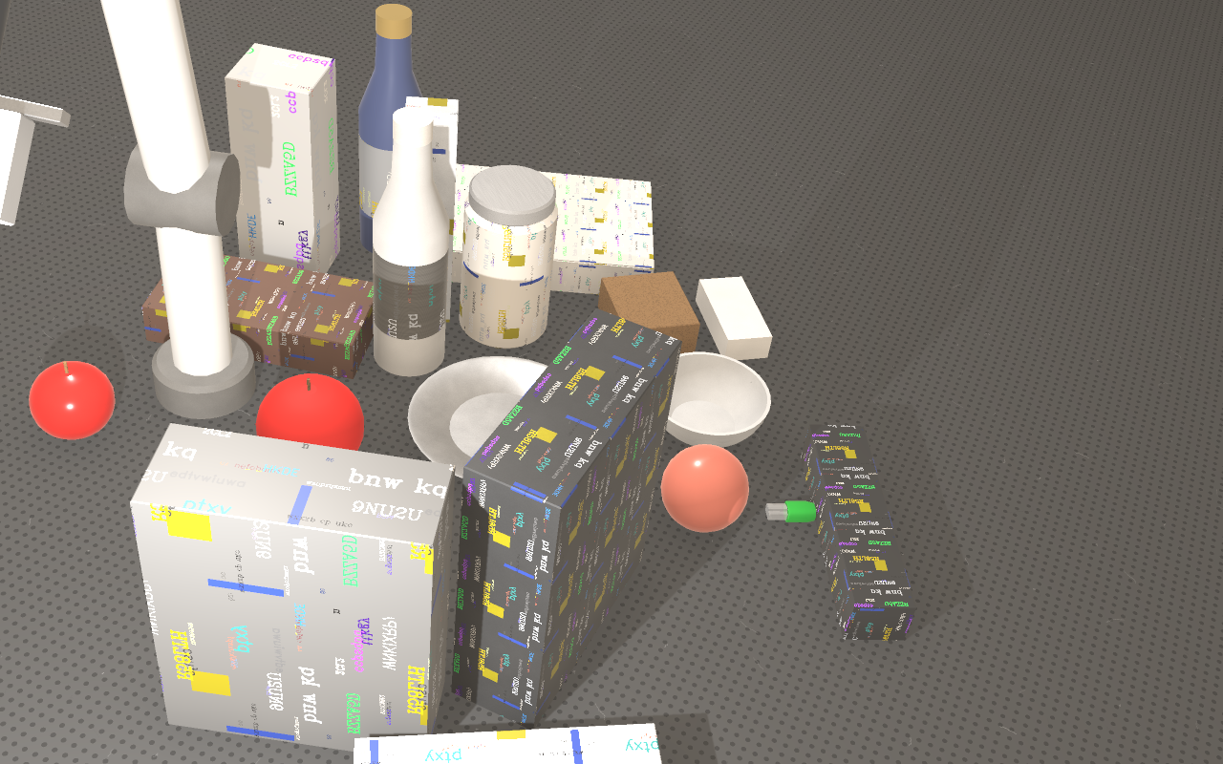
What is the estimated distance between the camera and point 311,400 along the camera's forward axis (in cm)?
101.5

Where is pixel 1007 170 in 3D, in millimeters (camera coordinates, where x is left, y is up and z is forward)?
(-435, 232, 1515)

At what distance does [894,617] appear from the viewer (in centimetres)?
98.1

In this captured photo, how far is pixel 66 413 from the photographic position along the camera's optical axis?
1023 mm

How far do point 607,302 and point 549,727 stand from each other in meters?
0.43

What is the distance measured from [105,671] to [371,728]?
0.19m

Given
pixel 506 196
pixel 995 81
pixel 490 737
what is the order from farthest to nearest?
pixel 995 81 > pixel 506 196 > pixel 490 737

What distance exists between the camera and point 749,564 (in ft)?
3.41

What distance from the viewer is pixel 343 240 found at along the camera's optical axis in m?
1.29

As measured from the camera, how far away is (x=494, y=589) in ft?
2.75

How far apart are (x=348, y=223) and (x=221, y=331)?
27.4cm

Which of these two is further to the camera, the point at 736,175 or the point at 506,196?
the point at 736,175

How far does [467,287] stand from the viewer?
45.85 inches

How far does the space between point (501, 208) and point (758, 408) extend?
0.873 feet

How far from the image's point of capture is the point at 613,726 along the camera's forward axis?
870 mm

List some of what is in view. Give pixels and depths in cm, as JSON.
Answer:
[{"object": "bowl", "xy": [716, 400], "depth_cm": 116.6}]

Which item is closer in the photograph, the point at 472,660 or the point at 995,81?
the point at 472,660

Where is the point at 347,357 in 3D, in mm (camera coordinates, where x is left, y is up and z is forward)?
(216, 20, 1130)
